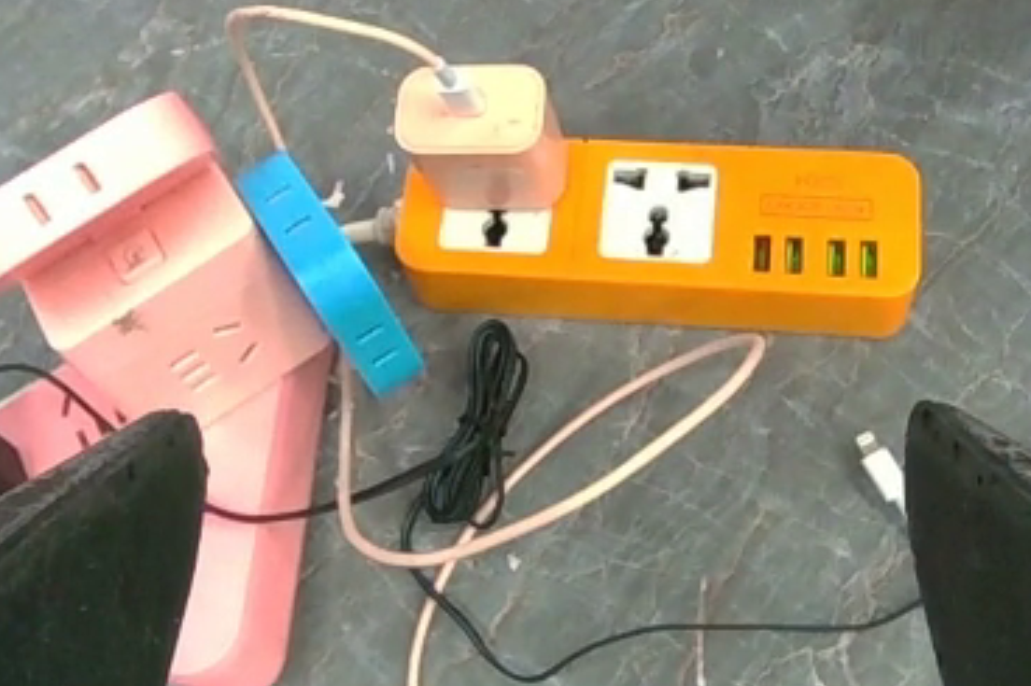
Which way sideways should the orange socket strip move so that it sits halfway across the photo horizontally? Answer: left
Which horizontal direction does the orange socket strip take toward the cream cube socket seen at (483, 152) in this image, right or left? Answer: left
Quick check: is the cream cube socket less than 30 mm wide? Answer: no
